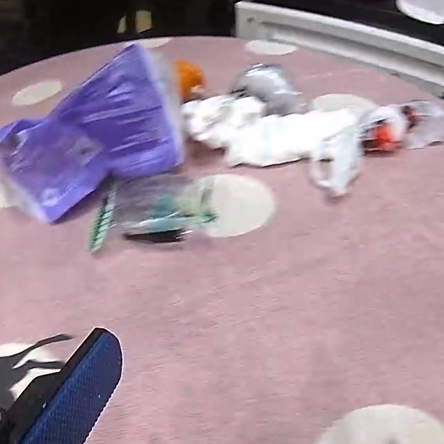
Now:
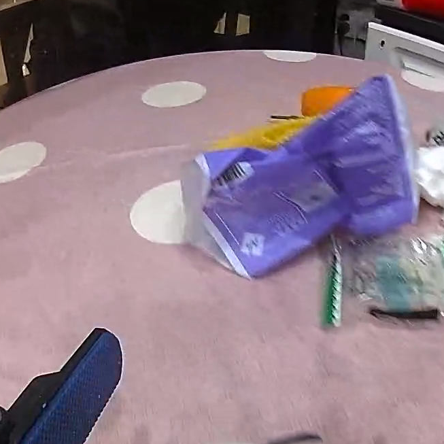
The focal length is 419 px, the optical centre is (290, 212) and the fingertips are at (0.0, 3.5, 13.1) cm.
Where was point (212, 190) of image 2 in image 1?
[6, 157]
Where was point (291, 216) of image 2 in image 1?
[75, 170]
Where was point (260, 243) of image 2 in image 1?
[56, 196]
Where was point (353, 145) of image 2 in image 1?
[102, 103]
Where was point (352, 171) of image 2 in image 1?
[101, 124]
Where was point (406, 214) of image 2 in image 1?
[170, 156]
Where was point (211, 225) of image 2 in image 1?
[18, 186]
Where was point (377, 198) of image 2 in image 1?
[132, 145]
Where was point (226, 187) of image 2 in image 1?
[16, 153]
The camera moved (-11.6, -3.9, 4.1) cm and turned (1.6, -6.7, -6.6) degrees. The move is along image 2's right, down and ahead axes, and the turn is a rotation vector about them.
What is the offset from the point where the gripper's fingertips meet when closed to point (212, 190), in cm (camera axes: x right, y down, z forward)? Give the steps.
Same point in image 1: (6, 157)
Lens distortion: too large to triangulate
Depth: about 20.7 cm
Right of the camera = (x - centre x) * depth / focal length = (212 - 290) * 20.7 / 419 = -3.9 cm
Down from the camera = (y - centre y) * depth / focal length = (190 - 212) * 20.7 / 419 = -1.1 cm
Offset = (right, down, depth) - fingertips = (-3.9, -1.1, 20.7) - (0.0, 3.5, 13.1) = (-3.9, -4.6, 7.6) cm
Between the fingers? no
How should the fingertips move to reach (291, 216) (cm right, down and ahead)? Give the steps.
Same point in image 1: (75, 170)
Lens distortion: too large to triangulate
Depth: about 23.5 cm
Right of the camera = (x - centre x) * depth / focal length = (291 - 290) * 23.5 / 419 = 0.1 cm
Down from the camera = (y - centre y) * depth / focal length = (216 - 212) * 23.5 / 419 = 0.2 cm
Offset = (right, down, depth) - fingertips = (0.1, 0.2, 23.5) - (0.0, 3.5, 13.1) = (0.1, -3.3, 10.4) cm
Between the fingers? no
